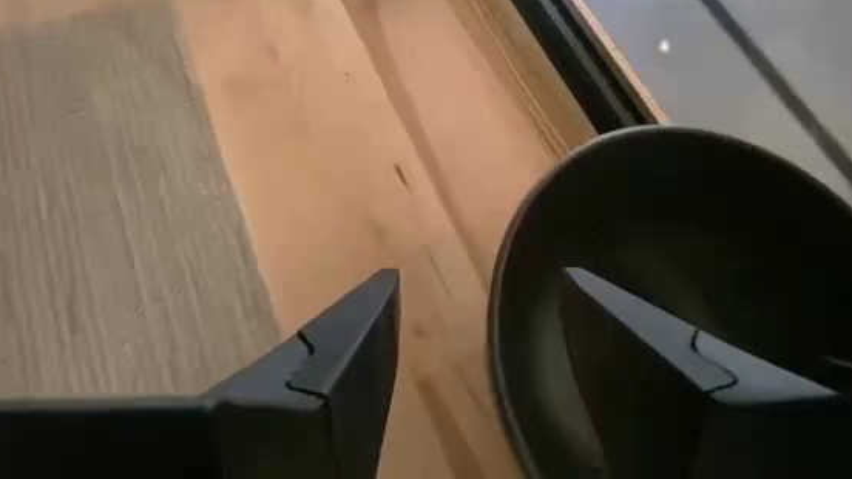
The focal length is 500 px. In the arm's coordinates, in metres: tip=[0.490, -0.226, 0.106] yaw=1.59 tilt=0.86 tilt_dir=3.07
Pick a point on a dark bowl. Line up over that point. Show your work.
Dark bowl: pixel (709, 294)
Spot straight below the gripper: (438, 372)
Error right in the image ~ 0.108 m
Error up in the image ~ 0.029 m
Image right, in the arm's axes = (cos(yaw), sin(yaw)) = (cos(1.59), sin(1.59)) = (-0.019, 1.000)
Image up, in the arm's axes = (-sin(yaw), cos(yaw)) = (-1.000, -0.019)
Move = error right * image right + error up * image up = 0.108 * (-0.019, 1.000) + 0.029 * (-1.000, -0.019) = (-0.031, 0.107) m
Target = tip + move = (0.490, -0.226) + (-0.031, 0.107) = (0.459, -0.119) m
Length of the move = sqrt((-0.031)**2 + 0.107**2) = 0.111 m
Already lined up (within 0.02 m)? 0.111 >= 0.02, so no
